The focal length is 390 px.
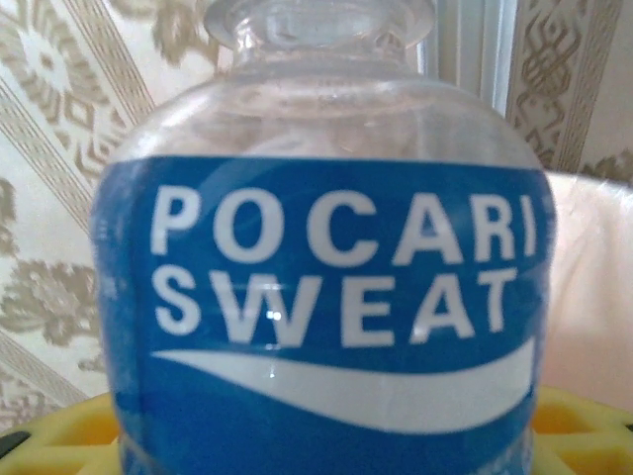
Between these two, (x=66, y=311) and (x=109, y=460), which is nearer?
(x=109, y=460)

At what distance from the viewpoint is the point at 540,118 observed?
0.226 metres

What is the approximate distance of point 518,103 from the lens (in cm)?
23.5

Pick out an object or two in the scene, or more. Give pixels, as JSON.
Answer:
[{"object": "blue Pocari Sweat label", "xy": [326, 287]}]

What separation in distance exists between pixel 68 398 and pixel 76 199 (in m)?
0.163

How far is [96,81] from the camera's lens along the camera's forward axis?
0.592ft

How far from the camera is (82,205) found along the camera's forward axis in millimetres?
208

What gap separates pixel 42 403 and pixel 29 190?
0.167 m

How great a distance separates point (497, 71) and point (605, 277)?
0.138 meters

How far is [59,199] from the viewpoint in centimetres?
20.2

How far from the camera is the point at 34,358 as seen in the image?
0.811ft

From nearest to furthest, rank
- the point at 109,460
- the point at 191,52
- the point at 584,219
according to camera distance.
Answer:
the point at 109,460
the point at 191,52
the point at 584,219

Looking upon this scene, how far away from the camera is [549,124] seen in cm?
22.2

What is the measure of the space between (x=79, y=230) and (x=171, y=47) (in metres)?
0.112

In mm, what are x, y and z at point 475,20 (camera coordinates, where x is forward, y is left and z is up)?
(215, -88, 122)

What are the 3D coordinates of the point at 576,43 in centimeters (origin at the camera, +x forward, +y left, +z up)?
(18.7, -12.6, 9.5)

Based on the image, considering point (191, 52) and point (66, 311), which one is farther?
point (66, 311)

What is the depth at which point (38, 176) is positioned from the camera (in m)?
0.192
